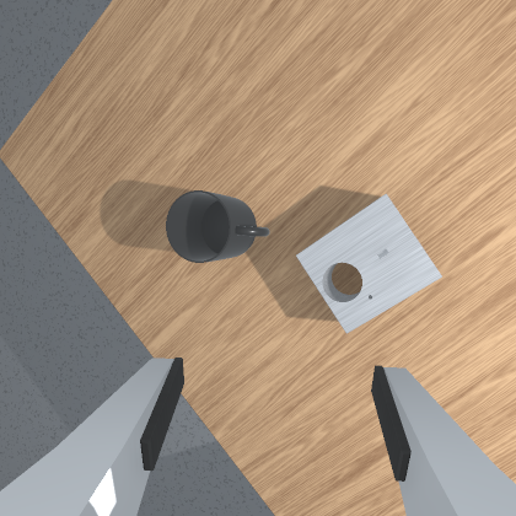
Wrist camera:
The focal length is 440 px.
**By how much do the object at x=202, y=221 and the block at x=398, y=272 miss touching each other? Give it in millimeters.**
41 mm.

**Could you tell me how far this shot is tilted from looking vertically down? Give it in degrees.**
20°.

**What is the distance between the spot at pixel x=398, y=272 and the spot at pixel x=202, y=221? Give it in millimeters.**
249 mm.

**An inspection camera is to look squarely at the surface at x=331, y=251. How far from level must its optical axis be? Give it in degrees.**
90°.

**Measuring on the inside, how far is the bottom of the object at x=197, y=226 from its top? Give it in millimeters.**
78 mm.

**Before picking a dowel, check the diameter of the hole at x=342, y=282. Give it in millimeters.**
41 mm.

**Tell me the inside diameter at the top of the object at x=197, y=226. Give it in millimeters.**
72 mm.

